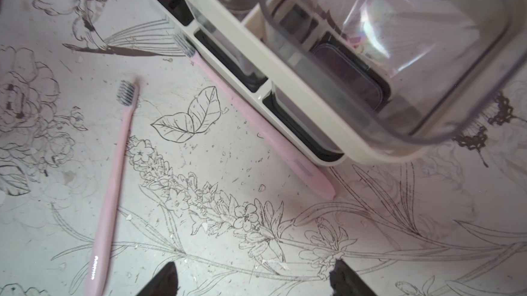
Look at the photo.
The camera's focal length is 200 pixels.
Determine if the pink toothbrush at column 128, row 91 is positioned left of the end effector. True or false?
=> True
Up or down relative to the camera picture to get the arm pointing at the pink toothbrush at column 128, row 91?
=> Up
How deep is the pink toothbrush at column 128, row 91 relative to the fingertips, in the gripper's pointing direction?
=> 11.7cm
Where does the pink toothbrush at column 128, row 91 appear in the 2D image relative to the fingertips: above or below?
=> Above
